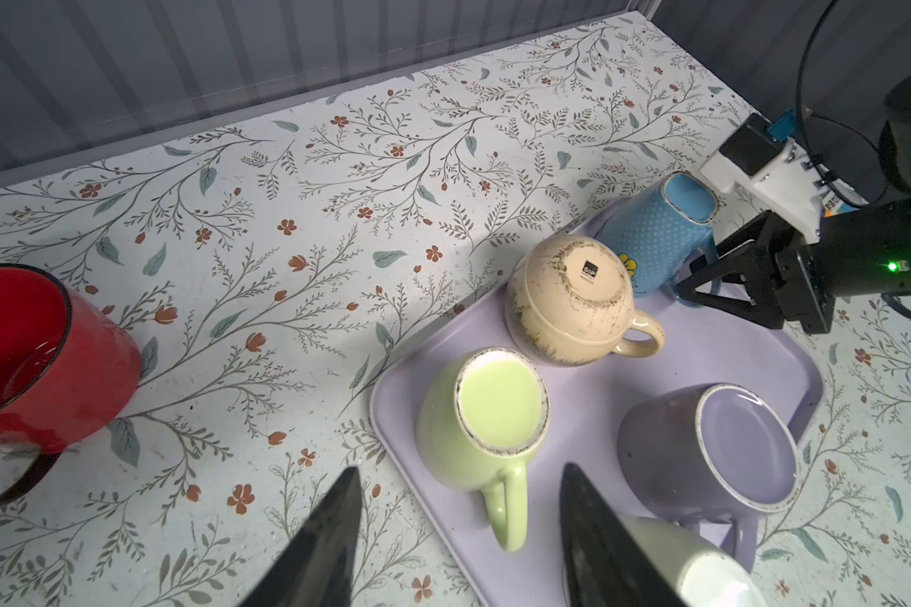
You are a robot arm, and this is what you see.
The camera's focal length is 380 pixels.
Does pushing the gripper 5 cm ahead make its fingertips undershoot the green mug @ x=483, y=416?
Answer: Yep.
Is the beige mug @ x=569, y=302 or the red mug @ x=42, y=393 located closer to the gripper's fingertips?
Answer: The beige mug.
Hey, is the blue mug @ x=655, y=232 more than 48 cm away from the gripper's fingertips if you measure in a straight line?
Answer: Nope.
From the purple mug @ x=707, y=454 to the beige mug @ x=569, y=302: what is the 3D move in camera-relative left/right, up/down and forward/back? Give it in centimeters. Roughly is fine.
Answer: Left by 8 cm, up by 9 cm, forward by 3 cm.
Getting the blue mug @ x=655, y=232 to the green mug @ x=483, y=416 means moving it which way on screen, right or left?
Answer: Left.
